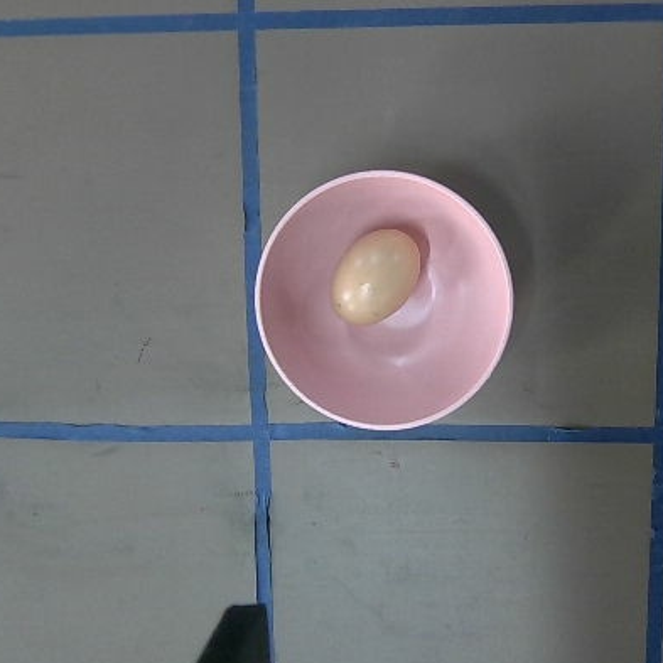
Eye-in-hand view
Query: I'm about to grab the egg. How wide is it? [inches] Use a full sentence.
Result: The egg measures 2 inches across.
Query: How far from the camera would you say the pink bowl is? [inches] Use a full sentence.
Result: The range from the camera to the pink bowl is 17 inches.
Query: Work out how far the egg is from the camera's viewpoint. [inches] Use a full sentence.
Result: The egg sits 17 inches from the camera.
